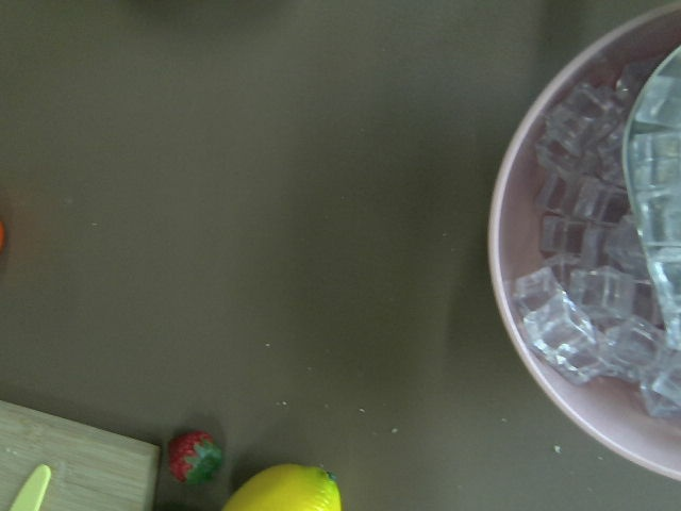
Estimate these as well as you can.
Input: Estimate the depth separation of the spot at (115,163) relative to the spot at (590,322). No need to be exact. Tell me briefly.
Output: 10 centimetres.
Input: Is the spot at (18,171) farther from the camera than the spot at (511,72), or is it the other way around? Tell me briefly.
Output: The more distant is the spot at (18,171).
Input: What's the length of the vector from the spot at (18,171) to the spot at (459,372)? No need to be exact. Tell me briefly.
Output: About 34 centimetres, straight-line.
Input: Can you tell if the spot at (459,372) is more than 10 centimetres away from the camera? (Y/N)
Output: Y
